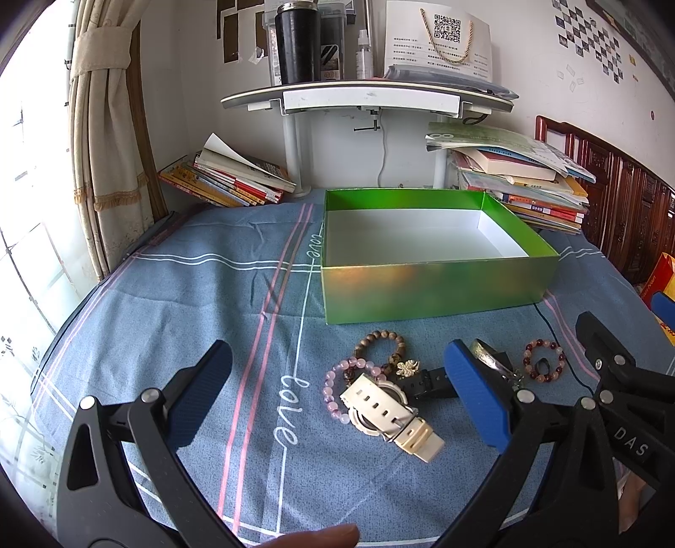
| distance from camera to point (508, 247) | 32.7 centimeters |
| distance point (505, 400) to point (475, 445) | 13.7 centimeters |
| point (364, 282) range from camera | 22.8 centimeters |
